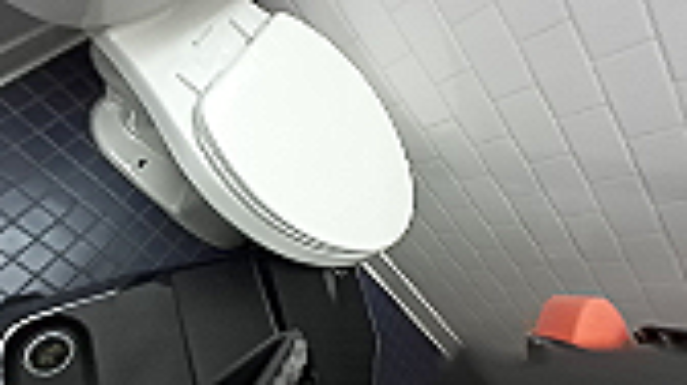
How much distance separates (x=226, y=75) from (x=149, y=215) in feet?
1.691

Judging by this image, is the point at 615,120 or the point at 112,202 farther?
the point at 112,202

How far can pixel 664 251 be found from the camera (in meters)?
0.726

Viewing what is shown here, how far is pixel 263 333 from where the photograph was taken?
2.493 ft

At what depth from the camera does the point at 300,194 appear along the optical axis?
1.906ft

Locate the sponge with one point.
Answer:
(578,321)

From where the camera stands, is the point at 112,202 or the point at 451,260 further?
the point at 451,260

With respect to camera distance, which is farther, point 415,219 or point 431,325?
point 431,325

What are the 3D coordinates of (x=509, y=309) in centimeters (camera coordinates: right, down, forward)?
(51.9, 32.3, 111.2)

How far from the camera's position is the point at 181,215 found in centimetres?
92.2

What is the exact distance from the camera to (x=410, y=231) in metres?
1.067

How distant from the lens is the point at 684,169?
1.977 feet

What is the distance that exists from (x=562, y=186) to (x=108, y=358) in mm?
863

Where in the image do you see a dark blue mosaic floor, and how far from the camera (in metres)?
(51,206), 0.783 metres

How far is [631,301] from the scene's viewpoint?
2.818 feet

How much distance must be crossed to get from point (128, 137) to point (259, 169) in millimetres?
498

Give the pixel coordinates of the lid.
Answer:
(308,133)

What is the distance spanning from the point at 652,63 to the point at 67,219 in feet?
3.620

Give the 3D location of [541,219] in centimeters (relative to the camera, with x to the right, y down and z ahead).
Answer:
(45.3, 3.6, 81.5)

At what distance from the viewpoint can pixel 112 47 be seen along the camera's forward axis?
49.9cm
